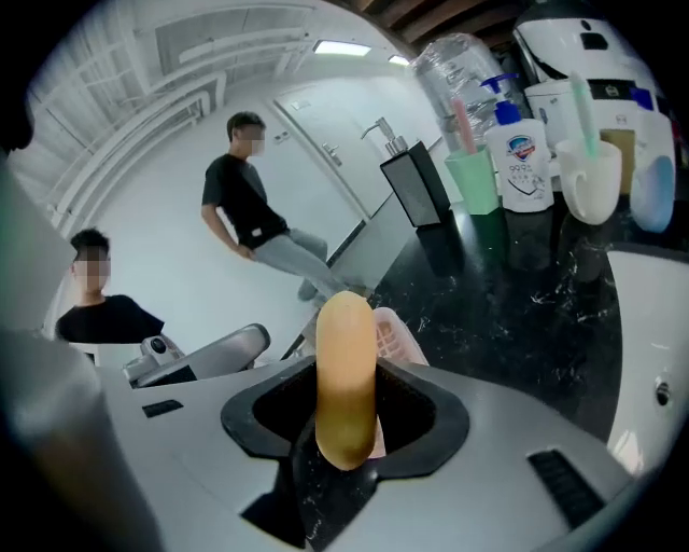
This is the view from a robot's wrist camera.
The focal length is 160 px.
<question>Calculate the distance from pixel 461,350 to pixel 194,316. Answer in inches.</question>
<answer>I'd say 76.4 in.</answer>
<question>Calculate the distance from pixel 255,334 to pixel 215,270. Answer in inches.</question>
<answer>I'd say 65.1 in.</answer>
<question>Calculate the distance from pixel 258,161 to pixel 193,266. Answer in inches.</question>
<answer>I'd say 47.4 in.</answer>
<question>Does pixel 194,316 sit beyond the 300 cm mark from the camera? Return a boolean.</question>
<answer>false</answer>
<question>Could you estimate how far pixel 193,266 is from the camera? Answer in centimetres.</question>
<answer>About 118.2 cm.</answer>
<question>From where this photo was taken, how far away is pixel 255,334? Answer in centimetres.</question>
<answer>Its depth is about 10.5 cm.</answer>
